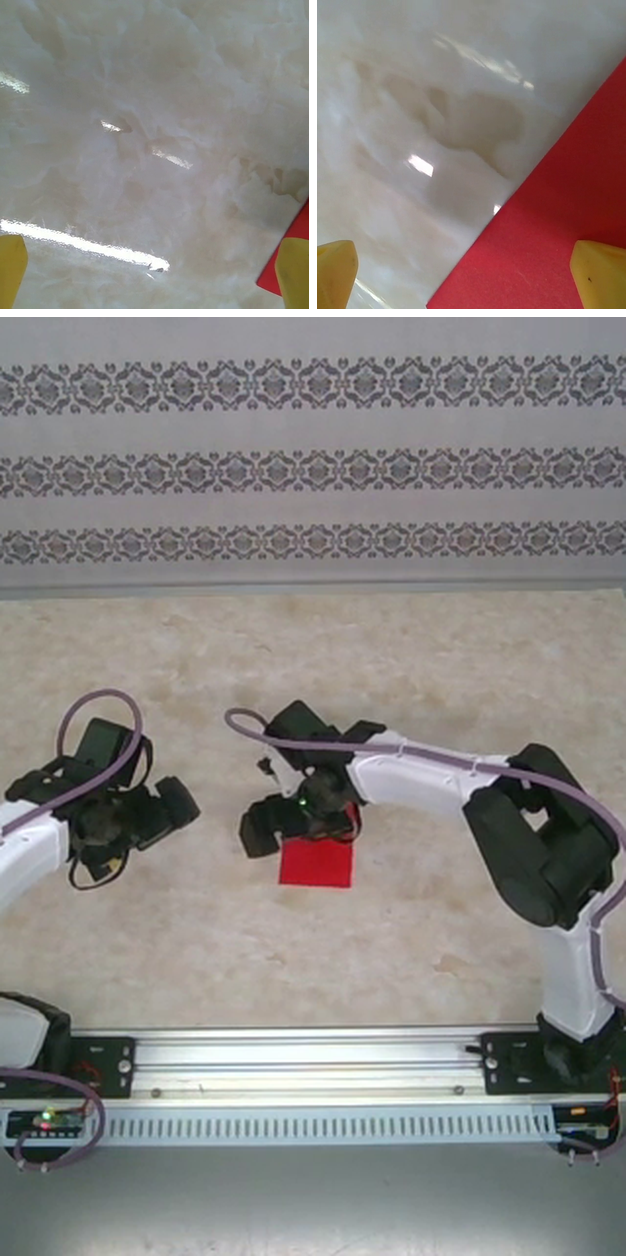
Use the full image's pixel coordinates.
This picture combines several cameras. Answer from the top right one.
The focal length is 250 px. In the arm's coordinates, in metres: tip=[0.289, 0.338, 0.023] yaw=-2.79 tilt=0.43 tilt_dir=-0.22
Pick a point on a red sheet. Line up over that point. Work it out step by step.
Red sheet: pixel (579, 213)
Spot straight below the gripper: (477, 234)
Error right in the picture ≈ 0.038 m
Error up in the picture ≈ 0.016 m
Picture right, in the arm's axes = (cos(yaw), sin(yaw)) = (cos(-2.79), sin(-2.79)) = (-0.939, -0.344)
Picture up, in the arm's axes = (-sin(yaw), cos(yaw)) = (0.344, -0.939)
Move = error right × picture right + error up × picture up = 0.038 × (-0.939, -0.344) + 0.016 × (0.344, -0.939) = (-0.030, -0.028) m
Target = tip + move = (0.289, 0.338) + (-0.030, -0.028) = (0.259, 0.310) m
Distance to move = √((-0.030)² + (-0.028)²) = 0.041 m
Lined up already (within 0.02 m)? 0.041 ≥ 0.02, so no
